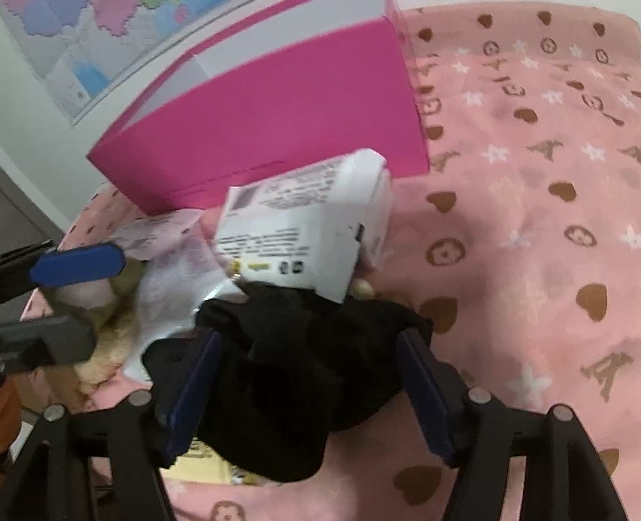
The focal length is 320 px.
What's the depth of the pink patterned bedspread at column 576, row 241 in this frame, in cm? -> 12 cm
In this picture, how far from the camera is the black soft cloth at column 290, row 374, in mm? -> 101 mm
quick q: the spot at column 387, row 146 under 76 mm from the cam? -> no
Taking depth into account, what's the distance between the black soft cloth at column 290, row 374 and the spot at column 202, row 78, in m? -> 0.44 m
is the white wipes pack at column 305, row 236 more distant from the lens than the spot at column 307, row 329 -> yes
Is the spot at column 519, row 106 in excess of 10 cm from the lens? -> yes
